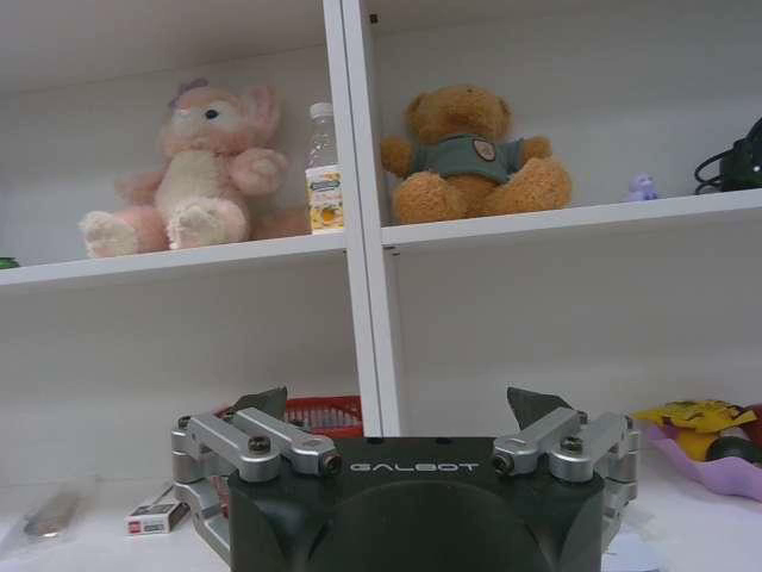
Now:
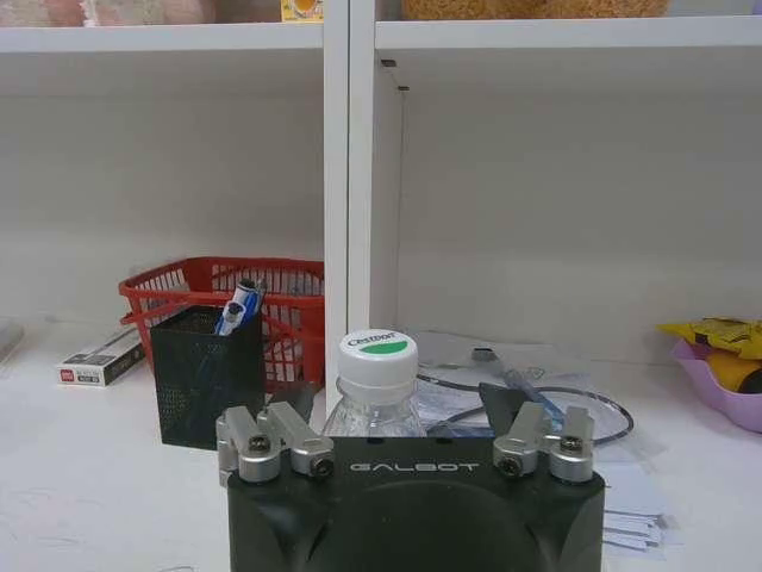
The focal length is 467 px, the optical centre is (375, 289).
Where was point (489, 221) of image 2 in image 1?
[477, 345]
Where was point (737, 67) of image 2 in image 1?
[626, 225]
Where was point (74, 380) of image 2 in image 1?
[141, 531]
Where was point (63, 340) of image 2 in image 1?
[116, 497]
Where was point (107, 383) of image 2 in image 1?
[171, 529]
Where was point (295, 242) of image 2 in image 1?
[319, 382]
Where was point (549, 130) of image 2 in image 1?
[510, 270]
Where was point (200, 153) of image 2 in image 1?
[235, 318]
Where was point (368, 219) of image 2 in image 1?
[390, 361]
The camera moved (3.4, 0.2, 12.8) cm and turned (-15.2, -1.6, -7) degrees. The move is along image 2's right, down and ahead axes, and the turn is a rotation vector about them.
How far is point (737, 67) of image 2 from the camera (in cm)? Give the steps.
Match in image 1: (626, 225)
Lens distortion: small
Without the rotation = (626, 225) rotated by (15.2, 1.6, 7) degrees = (675, 125)
Parallax in x = 675 - 737 = -62 px
Pixels from centre = 675 - 375 = 300 px
Depth = (focal length × move right - pixels from centre × move ahead) / parallax = (467 × 3.4 - 300 × 12.8) / (-62) = (1587.8 - 3840) / (-62) = -2252.2 / (-62) = 36.3 cm
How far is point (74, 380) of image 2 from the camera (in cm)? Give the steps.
Match in image 1: (141, 531)
Lens distortion: small
Without the rotation = (141, 531) rotated by (15.2, 1.6, 7) degrees = (158, 363)
Parallax in x = 158 - 74 = 84 px
Pixels from centre = 158 - 375 = -217 px
Depth = (focal length × move right - pixels from centre × move ahead) / parallax = (467 × 3.4 - (-217) × 12.8) / 84 = (1587.8 - (-2777.6)) / 84 = 4365.4 / 84 = 52.0 cm
